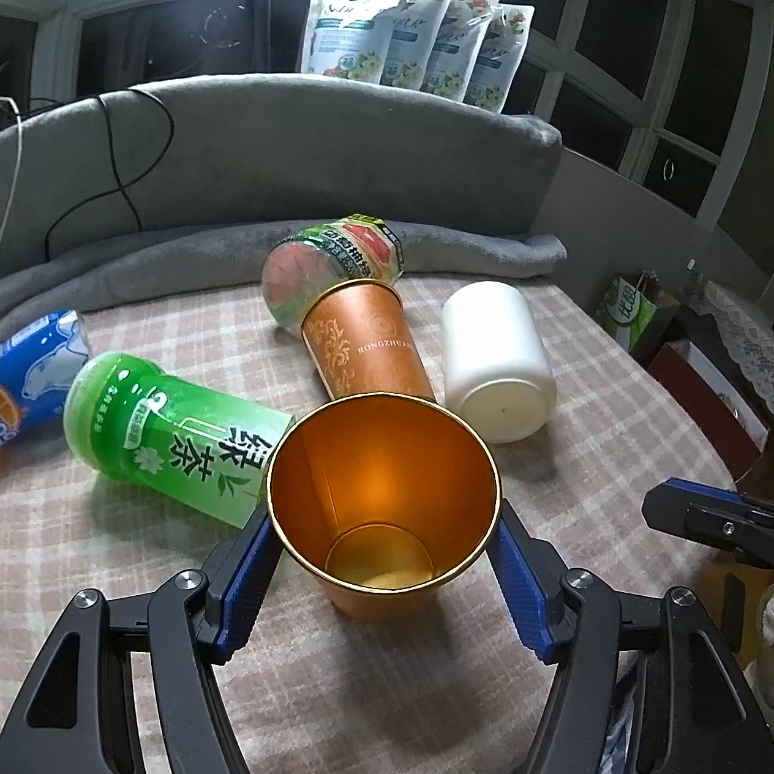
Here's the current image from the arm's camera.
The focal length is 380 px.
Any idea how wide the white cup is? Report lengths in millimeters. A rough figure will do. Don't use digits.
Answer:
Sixty-five millimetres
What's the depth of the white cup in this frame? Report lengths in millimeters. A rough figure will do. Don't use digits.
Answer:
Two hundred two millimetres
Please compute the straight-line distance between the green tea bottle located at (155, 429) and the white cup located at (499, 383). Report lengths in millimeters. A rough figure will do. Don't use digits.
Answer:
One hundred seventy-five millimetres
